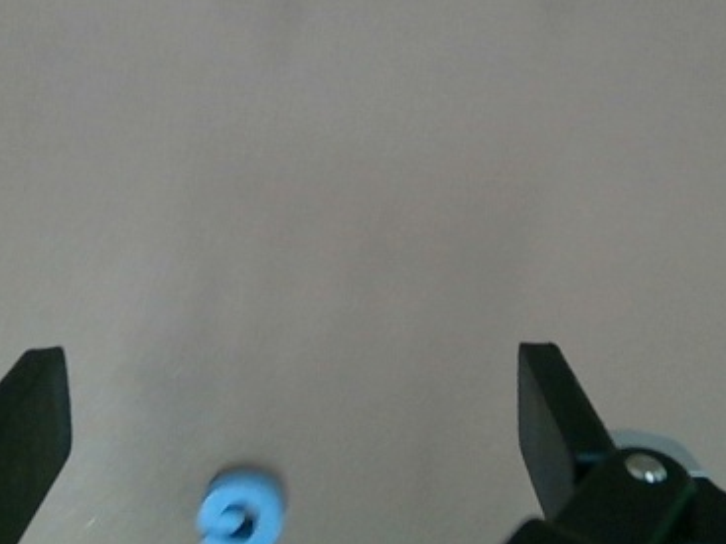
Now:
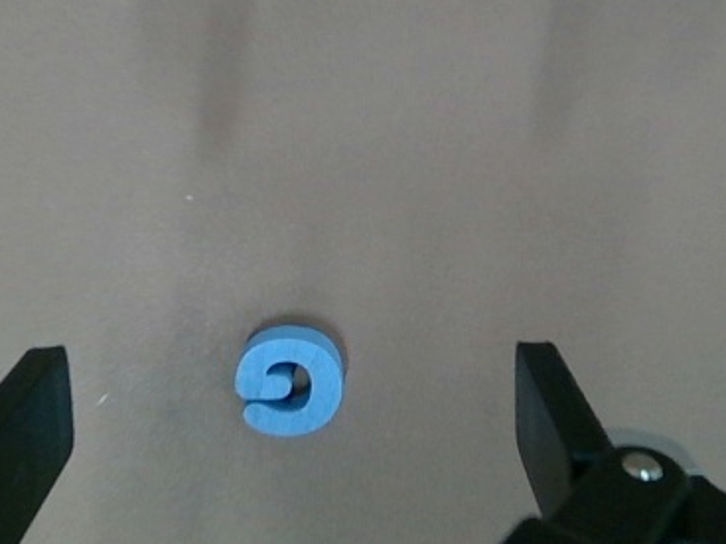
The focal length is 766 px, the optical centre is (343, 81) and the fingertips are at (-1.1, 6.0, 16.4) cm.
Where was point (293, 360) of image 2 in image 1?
[244, 503]
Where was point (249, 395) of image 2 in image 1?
[206, 529]
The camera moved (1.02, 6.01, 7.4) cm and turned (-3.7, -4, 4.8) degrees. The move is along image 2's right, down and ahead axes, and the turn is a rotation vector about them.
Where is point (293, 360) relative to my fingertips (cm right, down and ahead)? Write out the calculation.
Same point in image 1: (244, 503)
Lens distortion: small
With the camera's turn undone = (244, 503) rotated by (3.7, 4, -4.8) degrees = (332, 443)
Disparity in y = 443 - 360 = 83 px
Pixels from centre = 443 - 81 = 362 px
Depth = (focal length · move down - pixels from centre · move ahead) / disparity = (766 · 6.01 - 362 · 7.4) / 83 = (4603.66 - 2678.8) / 83 = 1924.86 / 83 = 23.2 cm
Right of the camera = (x - centre x) · depth / focal length = (293 - 343) · 23.2 / 766 = -1.5 cm
Down from the camera = (y - centre y) · depth / focal length = (360 - 81) · 23.2 / 766 = 8.5 cm
Offset = (right, down, depth) - fingertips = (-1.5, 8.5, 23.2) - (-1.1, 6.0, 16.4) = (-0.4, 2.5, 6.8) cm
Would the fingertips close on that exact spot? no
